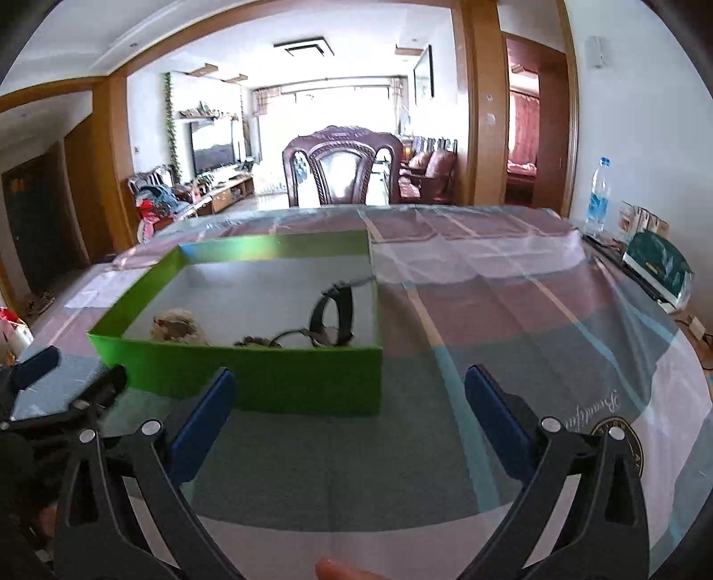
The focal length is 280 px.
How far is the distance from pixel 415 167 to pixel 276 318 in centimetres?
316.6

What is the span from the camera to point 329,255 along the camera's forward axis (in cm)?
34.4

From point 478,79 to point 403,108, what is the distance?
12.544 feet

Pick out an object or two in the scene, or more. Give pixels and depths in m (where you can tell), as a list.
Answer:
- dark green case [657,268]
- black strap [332,317]
- television [213,150]: 3.812 m
- carved wooden chair [343,170]: 0.938 m
- water bottle [598,196]

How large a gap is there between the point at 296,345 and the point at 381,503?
16.6 centimetres

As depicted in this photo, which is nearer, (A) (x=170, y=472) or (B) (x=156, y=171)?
(A) (x=170, y=472)

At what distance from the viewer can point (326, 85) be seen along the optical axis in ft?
14.69

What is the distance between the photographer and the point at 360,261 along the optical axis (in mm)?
343

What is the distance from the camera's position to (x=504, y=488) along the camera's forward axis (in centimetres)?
12.9

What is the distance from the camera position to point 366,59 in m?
3.50

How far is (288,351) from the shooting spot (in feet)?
0.52

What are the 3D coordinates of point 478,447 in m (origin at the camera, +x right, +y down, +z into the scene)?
(0.092, 0.114, 0.160)

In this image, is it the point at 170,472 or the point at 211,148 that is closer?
the point at 170,472

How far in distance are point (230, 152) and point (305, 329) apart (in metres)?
5.35

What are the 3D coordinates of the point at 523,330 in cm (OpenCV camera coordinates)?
(19.1, 4.5, 26.1)

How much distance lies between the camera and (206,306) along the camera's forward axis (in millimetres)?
324

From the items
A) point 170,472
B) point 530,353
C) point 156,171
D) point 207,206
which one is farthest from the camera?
point 207,206

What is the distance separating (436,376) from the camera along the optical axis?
0.22 meters
